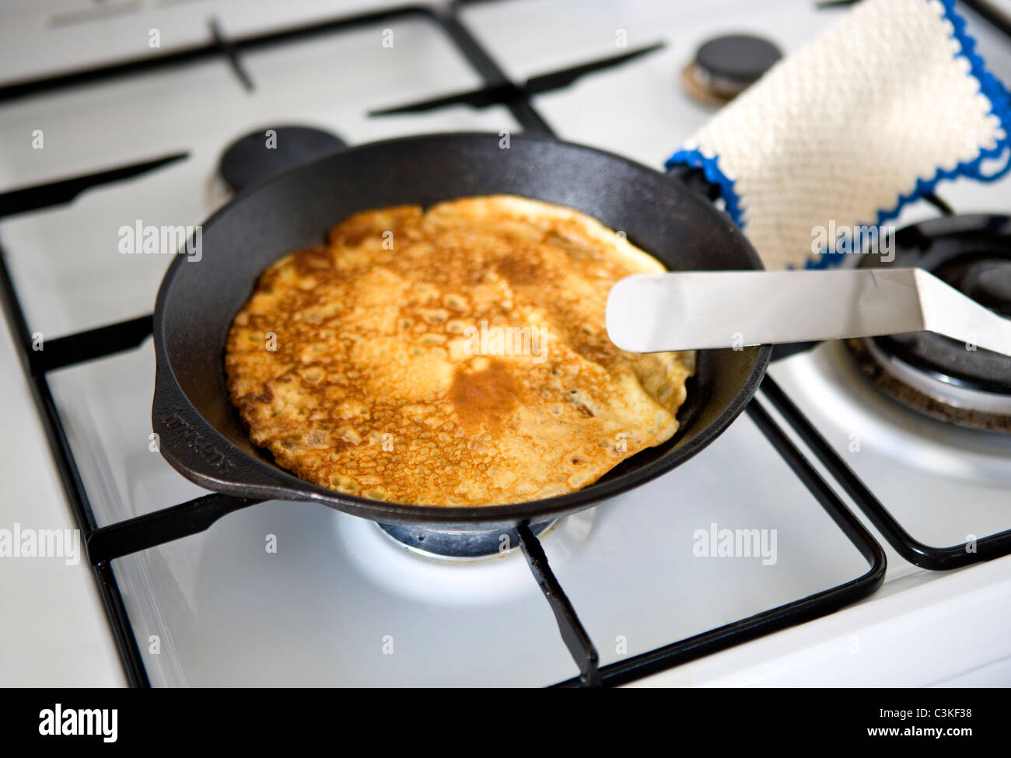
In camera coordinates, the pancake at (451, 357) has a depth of 55.7 centimeters.
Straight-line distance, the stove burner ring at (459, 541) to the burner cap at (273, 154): 22.7 centimeters.
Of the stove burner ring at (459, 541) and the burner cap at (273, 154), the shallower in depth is the stove burner ring.
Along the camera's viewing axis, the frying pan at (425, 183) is 62.2 centimeters out.
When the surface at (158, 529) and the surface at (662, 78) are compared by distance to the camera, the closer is the surface at (158, 529).
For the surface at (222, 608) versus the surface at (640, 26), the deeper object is the surface at (640, 26).
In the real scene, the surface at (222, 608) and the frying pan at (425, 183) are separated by 21.3 centimeters, point to point.
